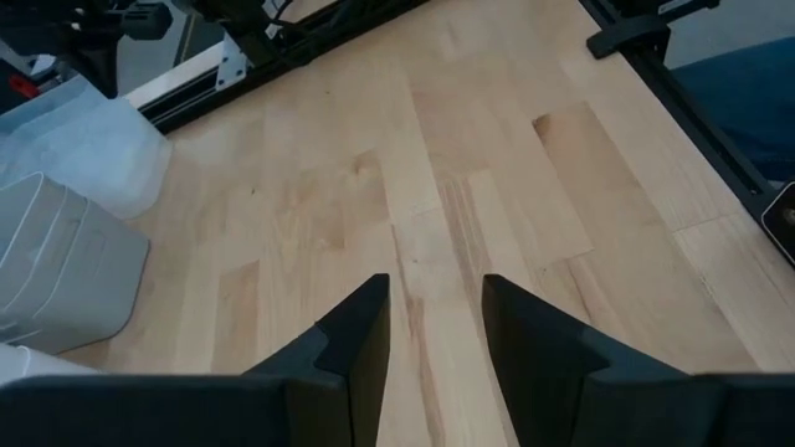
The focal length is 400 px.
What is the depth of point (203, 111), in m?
0.573
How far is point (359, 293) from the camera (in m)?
0.095
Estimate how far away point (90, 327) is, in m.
0.401
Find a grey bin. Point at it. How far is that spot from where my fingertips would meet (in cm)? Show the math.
Where the fingertips would meet: pixel (438, 297), depth ≈ 11.0 cm
Grey bin: pixel (67, 311), depth ≈ 37.6 cm
Forward = object depth − fingertip depth = 37.6 − 11.0 = 26.6 cm
Right of the fingertips ≈ -32.5 cm
Down from the fingertips ≈ 6.0 cm
Total distance = √(forward² + right² + down²) = √(26.6² + (-32.5)² + 6.0²) = 42.4 cm
